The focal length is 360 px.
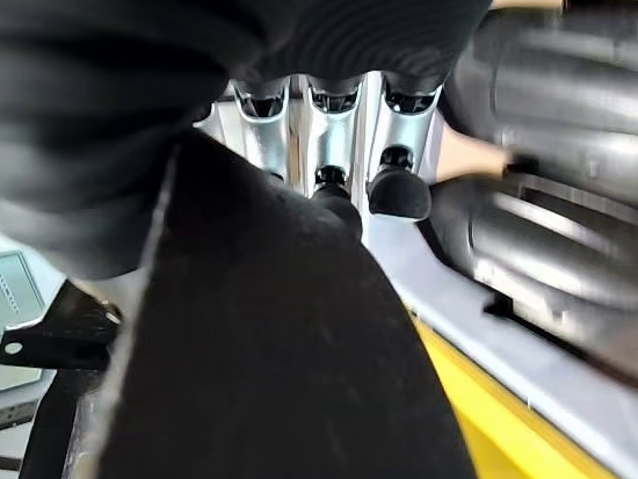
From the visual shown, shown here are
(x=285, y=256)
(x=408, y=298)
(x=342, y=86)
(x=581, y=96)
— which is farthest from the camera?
(x=408, y=298)

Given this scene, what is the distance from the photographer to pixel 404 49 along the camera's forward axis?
0.257 feet

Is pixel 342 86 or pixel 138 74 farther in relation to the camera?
pixel 342 86

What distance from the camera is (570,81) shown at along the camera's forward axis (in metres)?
0.285

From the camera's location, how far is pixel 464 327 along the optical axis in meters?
0.375

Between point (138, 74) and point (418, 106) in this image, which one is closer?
point (138, 74)

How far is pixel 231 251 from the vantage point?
62 mm

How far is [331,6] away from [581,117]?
30.4 centimetres

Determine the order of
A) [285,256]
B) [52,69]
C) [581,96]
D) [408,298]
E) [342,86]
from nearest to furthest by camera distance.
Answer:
[52,69] → [285,256] → [342,86] → [581,96] → [408,298]

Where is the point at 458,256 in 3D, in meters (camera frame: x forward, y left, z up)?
(0.422, -0.157, -0.020)

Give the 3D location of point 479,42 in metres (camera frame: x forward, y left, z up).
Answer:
(0.329, -0.139, 0.171)

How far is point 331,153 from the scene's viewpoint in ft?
0.487

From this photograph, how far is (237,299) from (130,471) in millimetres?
25

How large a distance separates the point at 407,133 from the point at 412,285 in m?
0.331

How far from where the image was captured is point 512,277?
1.244 feet

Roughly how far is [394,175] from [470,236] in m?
0.300

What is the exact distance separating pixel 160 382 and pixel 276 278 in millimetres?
24

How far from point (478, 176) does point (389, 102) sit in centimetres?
28.6

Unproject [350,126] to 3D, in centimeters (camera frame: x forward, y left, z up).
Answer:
(14.4, -1.2, 4.4)

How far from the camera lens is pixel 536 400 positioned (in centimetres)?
30.8

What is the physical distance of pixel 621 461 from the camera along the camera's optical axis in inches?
10.37

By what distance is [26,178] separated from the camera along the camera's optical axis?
5.9cm

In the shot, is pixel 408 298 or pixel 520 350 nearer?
pixel 520 350
